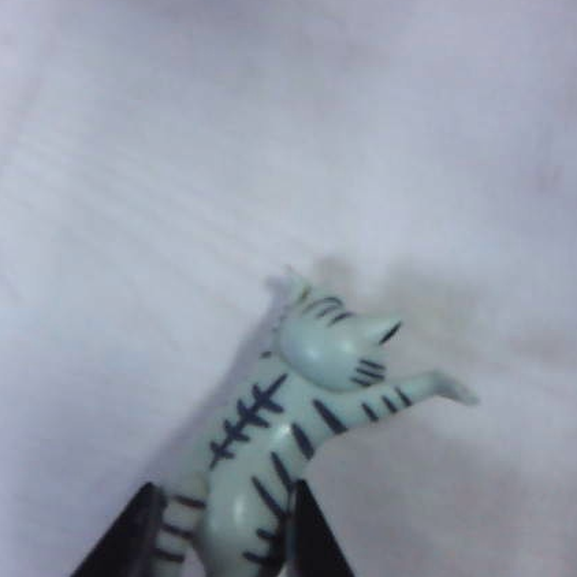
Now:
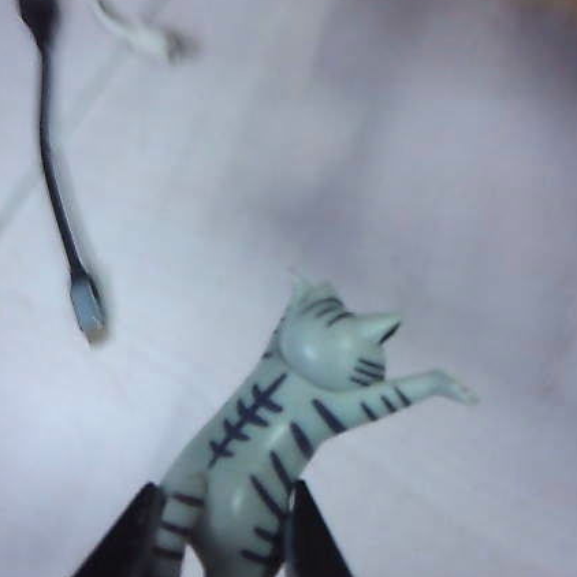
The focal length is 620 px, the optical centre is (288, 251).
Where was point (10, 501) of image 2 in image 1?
out of view
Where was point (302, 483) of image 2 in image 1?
on the gripper
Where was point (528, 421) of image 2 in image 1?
[513, 235]
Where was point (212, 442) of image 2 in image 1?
on the gripper
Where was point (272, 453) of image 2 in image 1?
moved
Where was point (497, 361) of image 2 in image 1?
[463, 139]
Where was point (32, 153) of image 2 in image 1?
out of view
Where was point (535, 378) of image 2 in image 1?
[528, 162]
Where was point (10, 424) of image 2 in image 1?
out of view
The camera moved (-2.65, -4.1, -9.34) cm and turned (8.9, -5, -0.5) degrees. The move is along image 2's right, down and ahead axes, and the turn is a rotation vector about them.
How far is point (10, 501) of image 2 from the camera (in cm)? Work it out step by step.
In image 1: out of view, so can't triangulate
Depth by eye ~ 25.1 cm
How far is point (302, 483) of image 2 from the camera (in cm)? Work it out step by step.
In image 1: it moves with the camera, so can't triangulate
Depth by eye ~ 9.4 cm
